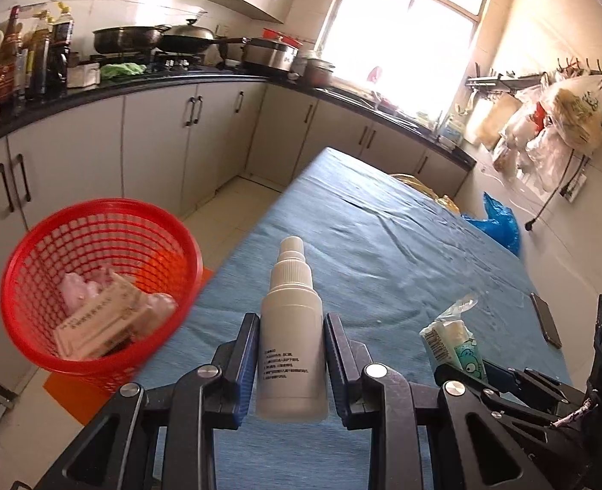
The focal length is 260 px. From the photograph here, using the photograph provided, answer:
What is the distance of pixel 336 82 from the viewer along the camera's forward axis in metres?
1.823

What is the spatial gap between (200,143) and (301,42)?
135.4cm

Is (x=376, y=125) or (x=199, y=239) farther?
(x=376, y=125)

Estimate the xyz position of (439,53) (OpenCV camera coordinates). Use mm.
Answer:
(1114, -1525, 1467)

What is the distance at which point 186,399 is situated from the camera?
0.061 m

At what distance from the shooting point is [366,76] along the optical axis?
60.68 inches

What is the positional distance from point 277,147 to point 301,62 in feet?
2.431

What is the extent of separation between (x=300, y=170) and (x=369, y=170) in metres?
1.184

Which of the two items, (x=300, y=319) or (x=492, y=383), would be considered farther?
(x=492, y=383)

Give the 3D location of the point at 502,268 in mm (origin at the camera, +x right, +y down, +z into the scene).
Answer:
(497, 54, 508)

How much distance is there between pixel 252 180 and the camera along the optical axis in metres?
1.872

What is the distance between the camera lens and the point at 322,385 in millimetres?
95

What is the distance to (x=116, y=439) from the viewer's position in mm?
41

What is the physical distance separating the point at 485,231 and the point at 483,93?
1309 millimetres

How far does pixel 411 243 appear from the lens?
1.314ft

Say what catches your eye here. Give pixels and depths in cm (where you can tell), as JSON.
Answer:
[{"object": "red mesh basket", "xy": [96, 284]}, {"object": "blue-clothed table", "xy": [379, 233], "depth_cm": 38.5}, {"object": "blue plastic bag", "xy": [498, 220], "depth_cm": 88.4}, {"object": "dark phone", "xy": [545, 318]}, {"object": "white spray bottle", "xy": [291, 340], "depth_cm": 9.9}, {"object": "black counter", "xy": [144, 84], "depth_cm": 59.7}]

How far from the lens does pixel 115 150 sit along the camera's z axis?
63.2cm

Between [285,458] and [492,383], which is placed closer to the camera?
[285,458]
